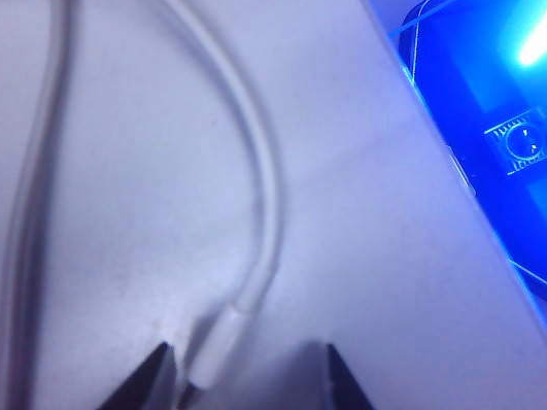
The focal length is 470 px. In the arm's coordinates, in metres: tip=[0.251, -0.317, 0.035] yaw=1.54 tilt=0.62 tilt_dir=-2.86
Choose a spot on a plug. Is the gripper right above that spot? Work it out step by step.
Plug: at (216, 346)
Spot straight below the gripper: (266, 330)
Gap right in the image ≈ -0.010 m
Gap up in the image ≈ -0.003 m
Image right, in the arm's axes = (cos(yaw), sin(yaw)) = (cos(1.54), sin(1.54)) = (0.031, 1.000)
Image up, in the arm's axes = (-sin(yaw), cos(yaw)) = (-1.000, 0.031)
Move = gap right × image right + gap up × image up = -0.010 × (0.031, 1.000) + (-0.003) × (-1.000, 0.031) = (0.003, -0.010) m
New position = tip + move = (0.251, -0.317) + (0.003, -0.010) = (0.254, -0.327) m
Length of the move = √(0.003² + (-0.010)²) = 0.010 m
Lined up (within 0.02 m)? 0.010 < 0.02, so yes
